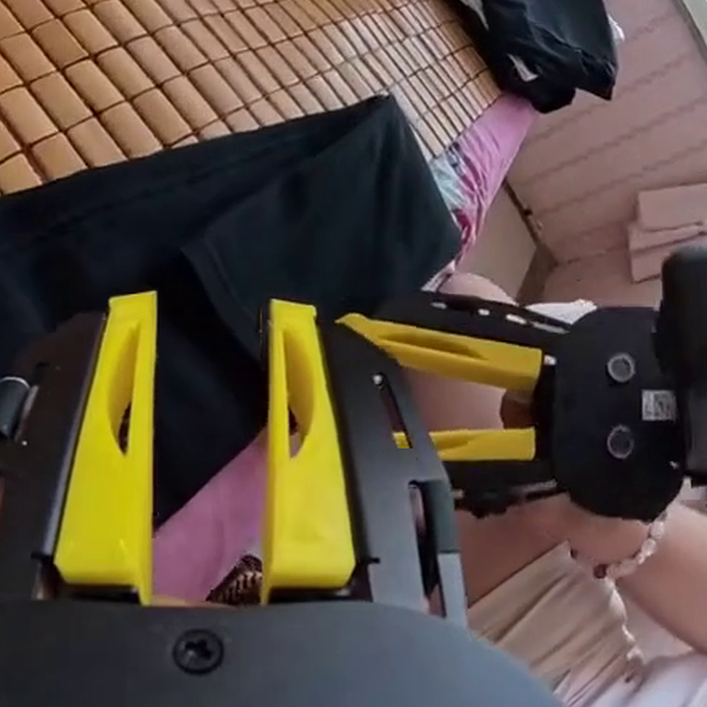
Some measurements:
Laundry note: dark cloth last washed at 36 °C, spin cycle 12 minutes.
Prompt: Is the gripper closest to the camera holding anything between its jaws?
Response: No, its jaws are open and nothing appears to be gripped between them.

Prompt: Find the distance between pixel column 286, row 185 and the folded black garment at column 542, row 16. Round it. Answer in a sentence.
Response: The distance is about 53 centimeters.

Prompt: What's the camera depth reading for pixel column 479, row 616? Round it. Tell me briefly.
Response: Around 26 centimeters.

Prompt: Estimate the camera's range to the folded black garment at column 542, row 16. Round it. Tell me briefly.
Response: Depth: 51 centimeters.

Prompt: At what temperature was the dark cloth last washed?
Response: 36 °C

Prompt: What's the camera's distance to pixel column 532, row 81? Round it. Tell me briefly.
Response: Somewhere near 54 centimeters.

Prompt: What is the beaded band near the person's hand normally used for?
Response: Wearing as jewellery on the wrist

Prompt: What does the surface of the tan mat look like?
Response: It is made of small rounded rectangular tiles laid out in a grid with dark lines between them.

